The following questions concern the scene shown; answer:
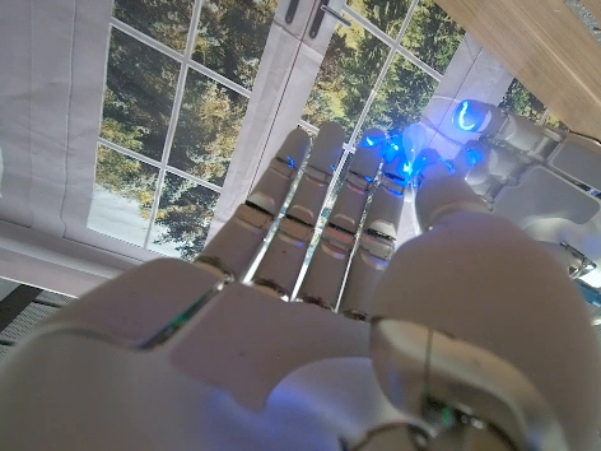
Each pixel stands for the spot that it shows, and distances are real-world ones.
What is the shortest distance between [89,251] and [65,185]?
0.15 m

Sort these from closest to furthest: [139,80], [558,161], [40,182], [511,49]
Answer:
[558,161] < [511,49] < [139,80] < [40,182]

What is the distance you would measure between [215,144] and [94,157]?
0.760 ft

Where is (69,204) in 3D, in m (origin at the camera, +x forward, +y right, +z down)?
(0.684, -0.471, -0.039)

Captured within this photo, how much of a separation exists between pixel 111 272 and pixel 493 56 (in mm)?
945

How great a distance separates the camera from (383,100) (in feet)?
1.86

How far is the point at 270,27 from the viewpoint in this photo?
523mm

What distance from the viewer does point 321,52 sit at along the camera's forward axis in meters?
0.54

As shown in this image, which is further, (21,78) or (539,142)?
(21,78)

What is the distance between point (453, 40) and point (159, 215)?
699mm

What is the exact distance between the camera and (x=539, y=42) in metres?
0.38

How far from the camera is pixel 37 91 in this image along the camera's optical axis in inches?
23.10

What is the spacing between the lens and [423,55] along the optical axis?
0.53 metres

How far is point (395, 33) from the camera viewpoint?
20.39 inches

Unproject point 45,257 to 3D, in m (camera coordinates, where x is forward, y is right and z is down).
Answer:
(0.728, -0.550, 0.068)

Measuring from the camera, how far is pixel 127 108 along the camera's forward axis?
1.945 feet

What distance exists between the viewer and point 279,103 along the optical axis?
1.893 feet

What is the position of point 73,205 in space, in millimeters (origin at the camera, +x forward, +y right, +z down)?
(685, -465, -37)

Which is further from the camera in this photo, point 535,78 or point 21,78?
point 21,78

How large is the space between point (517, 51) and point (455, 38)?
0.12 m

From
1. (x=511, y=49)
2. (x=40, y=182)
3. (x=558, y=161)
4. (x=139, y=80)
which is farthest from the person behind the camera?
(x=40, y=182)

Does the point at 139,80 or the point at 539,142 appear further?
the point at 139,80

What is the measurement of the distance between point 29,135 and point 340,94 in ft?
1.91
